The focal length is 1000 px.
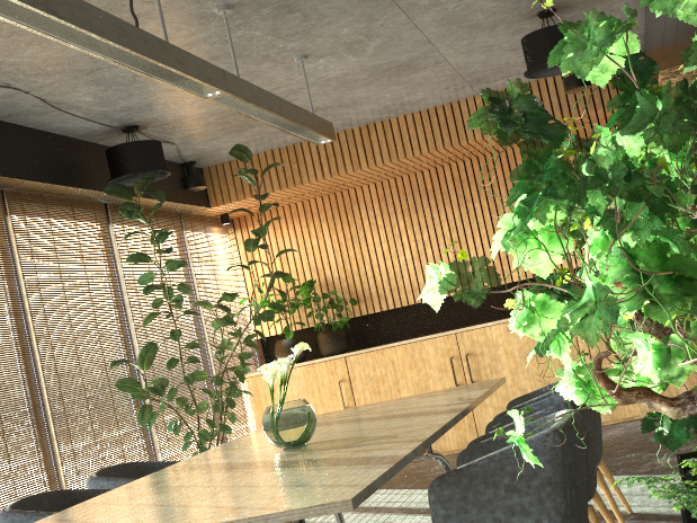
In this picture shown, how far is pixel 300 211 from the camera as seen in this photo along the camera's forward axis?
454 inches

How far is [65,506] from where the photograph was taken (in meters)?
6.04

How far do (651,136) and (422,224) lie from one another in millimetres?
9859

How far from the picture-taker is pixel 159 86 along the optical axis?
7.35m

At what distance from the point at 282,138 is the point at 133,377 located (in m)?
2.78

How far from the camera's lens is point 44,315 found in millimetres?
7781

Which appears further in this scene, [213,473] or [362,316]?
[362,316]

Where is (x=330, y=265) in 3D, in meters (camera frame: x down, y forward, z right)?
(0.05, 11.50, -0.20)

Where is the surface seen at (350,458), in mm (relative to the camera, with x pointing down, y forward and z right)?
(859, 4357, 11)

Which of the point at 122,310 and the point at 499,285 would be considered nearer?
the point at 499,285

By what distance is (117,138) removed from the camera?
863cm

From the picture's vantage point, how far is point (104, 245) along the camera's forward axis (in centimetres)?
887

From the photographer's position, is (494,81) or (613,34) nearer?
(613,34)

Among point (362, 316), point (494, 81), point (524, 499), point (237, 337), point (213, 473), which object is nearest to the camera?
point (524, 499)

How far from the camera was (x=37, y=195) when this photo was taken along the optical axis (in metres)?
8.08

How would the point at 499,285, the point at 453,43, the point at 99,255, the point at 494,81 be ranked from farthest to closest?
the point at 494,81
the point at 99,255
the point at 453,43
the point at 499,285

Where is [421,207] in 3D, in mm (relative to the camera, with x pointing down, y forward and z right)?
(-597, 11142, 820)

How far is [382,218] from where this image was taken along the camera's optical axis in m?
11.3

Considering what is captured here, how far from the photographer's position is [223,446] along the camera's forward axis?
645cm

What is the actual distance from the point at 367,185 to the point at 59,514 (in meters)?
7.07

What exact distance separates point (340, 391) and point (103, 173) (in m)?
3.53

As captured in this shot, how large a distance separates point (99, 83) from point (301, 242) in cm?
477

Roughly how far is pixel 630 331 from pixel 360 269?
898 cm
